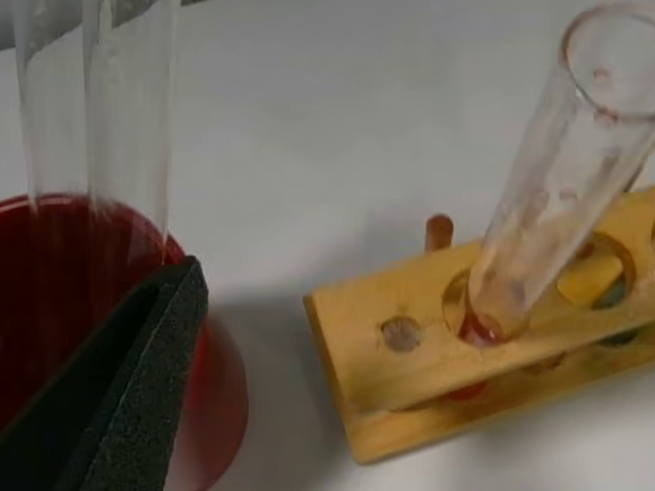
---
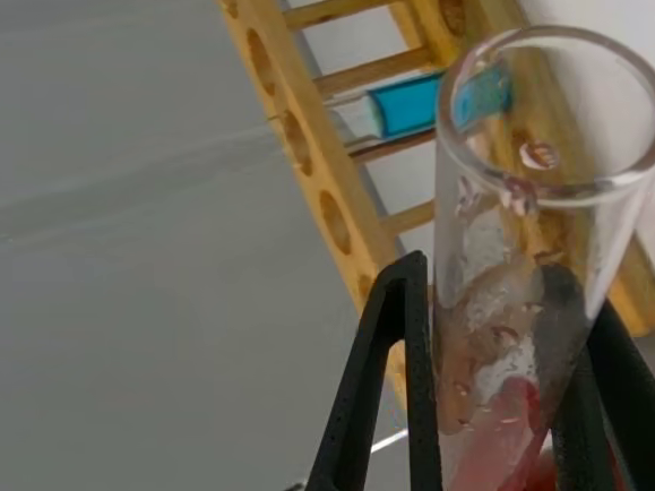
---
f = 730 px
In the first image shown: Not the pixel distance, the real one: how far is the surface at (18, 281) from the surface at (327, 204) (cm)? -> 11.8 centimeters
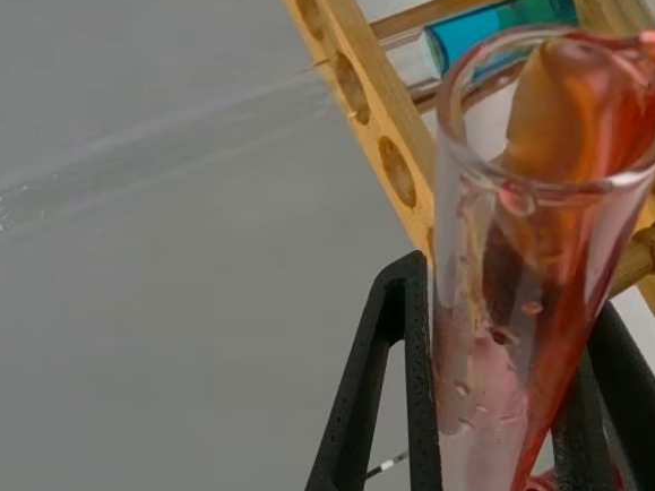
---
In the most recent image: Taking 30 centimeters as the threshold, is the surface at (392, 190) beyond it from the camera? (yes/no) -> no
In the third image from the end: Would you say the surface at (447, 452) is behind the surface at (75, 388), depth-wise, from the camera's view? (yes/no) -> yes
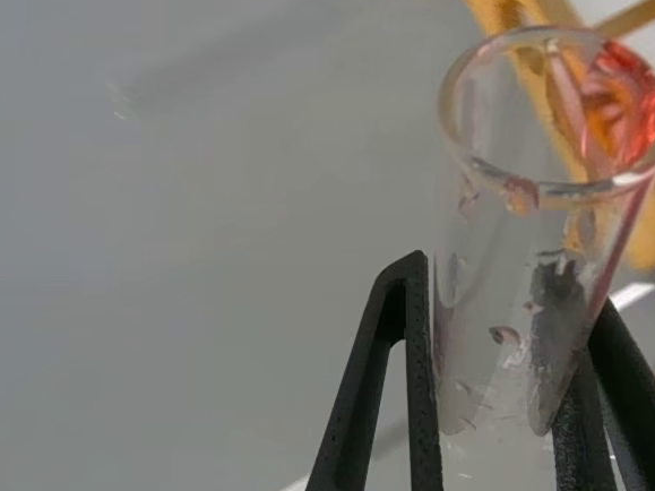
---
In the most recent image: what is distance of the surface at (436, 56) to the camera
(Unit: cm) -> 41.7 centimeters
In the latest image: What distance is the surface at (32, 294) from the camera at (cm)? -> 42.0 centimeters
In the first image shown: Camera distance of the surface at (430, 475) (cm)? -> 24.6 centimeters
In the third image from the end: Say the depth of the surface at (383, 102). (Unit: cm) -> 24.3 centimeters
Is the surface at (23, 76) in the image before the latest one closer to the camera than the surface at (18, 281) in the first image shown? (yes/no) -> no
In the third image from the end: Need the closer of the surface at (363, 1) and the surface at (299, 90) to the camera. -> the surface at (299, 90)
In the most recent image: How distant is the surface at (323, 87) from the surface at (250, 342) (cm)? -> 14.8 centimeters
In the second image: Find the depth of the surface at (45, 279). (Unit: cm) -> 42.9 centimeters
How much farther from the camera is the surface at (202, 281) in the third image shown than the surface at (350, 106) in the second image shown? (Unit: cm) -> 17.2 centimeters
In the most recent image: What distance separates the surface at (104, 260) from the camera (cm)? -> 41.9 centimeters
